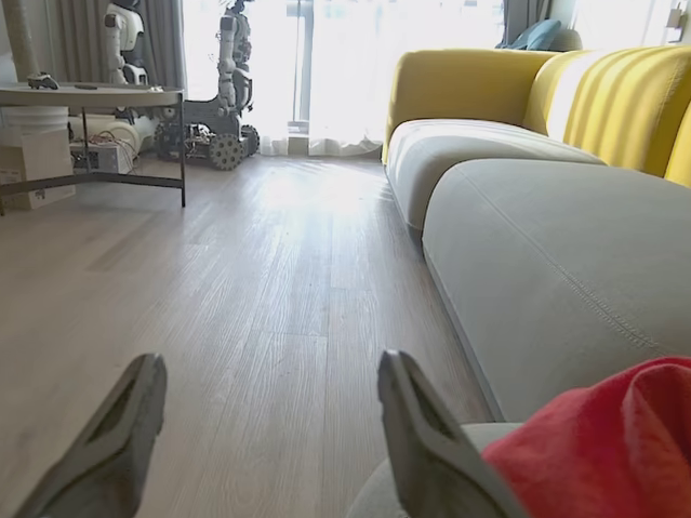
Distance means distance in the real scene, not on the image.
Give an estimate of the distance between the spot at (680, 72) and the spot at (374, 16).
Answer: 2.31 m
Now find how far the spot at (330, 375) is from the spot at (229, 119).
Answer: 2.34 m
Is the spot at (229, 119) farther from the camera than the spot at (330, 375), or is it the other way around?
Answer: The spot at (229, 119)
